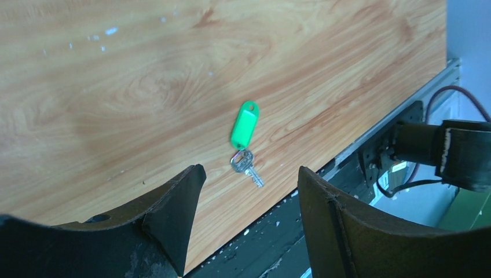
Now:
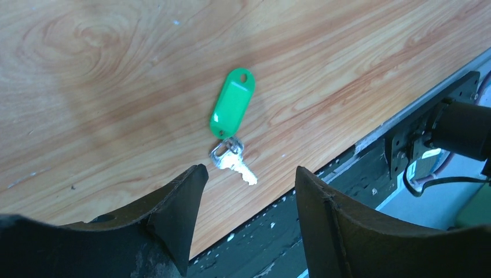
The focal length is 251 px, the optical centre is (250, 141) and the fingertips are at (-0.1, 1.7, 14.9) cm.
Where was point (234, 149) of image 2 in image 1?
[247, 158]
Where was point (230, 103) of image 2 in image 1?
[243, 124]
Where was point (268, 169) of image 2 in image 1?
[272, 175]
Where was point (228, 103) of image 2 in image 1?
[242, 124]
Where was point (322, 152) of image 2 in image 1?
[310, 163]
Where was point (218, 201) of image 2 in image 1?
[237, 200]
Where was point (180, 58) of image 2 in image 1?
[212, 95]
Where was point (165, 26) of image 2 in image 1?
[204, 76]
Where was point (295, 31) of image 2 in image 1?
[282, 76]
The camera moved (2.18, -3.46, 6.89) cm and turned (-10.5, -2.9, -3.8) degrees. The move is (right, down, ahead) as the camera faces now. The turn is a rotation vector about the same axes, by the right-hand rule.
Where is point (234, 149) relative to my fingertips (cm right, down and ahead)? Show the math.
Same point in image 1: (247, 158)
Lens distortion: small
Without the rotation = (247, 158) rotated by (10.5, 2.9, 3.8) degrees = (260, 112)
Parallax in y = 112 - 149 = -37 px
Pixels from centre = 112 - 141 = -29 px
Depth = (focal length * move down - pixels from centre * move ahead) / parallax = (251 * (-3.46) - (-29) * 6.89) / (-37) = (-868.46 - (-199.81)) / (-37) = -668.65 / (-37) = 18.1 cm
Right of the camera = (x - centre x) * depth / focal length = (234 - 250) * 18.1 / 251 = -1.2 cm
Down from the camera = (y - centre y) * depth / focal length = (149 - 141) * 18.1 / 251 = 0.6 cm
From the fingertips = (right, down, depth) - fingertips = (-1.2, 0.6, 18.1) - (-0.1, 1.7, 14.9) = (-1.1, -1.1, 3.2) cm
Between the fingers? no
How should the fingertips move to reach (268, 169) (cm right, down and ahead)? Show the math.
Same point in image 1: (272, 175)
Lens distortion: small
Without the rotation = (272, 175) rotated by (10.5, 2.9, 3.8) degrees = (284, 131)
Parallax in y = 131 - 169 = -38 px
Pixels from centre = 131 - 141 = -10 px
Depth = (focal length * move down - pixels from centre * move ahead) / parallax = (251 * (-3.46) - (-10) * 6.89) / (-38) = (-868.46 - (-68.9)) / (-38) = -799.56 / (-38) = 21.0 cm
Right of the camera = (x - centre x) * depth / focal length = (268 - 250) * 21.0 / 251 = 1.5 cm
Down from the camera = (y - centre y) * depth / focal length = (169 - 141) * 21.0 / 251 = 2.3 cm
From the fingertips = (right, down, depth) - fingertips = (1.5, 2.3, 21.0) - (-0.1, 1.7, 14.9) = (1.6, 0.6, 6.1) cm
Between the fingers? no
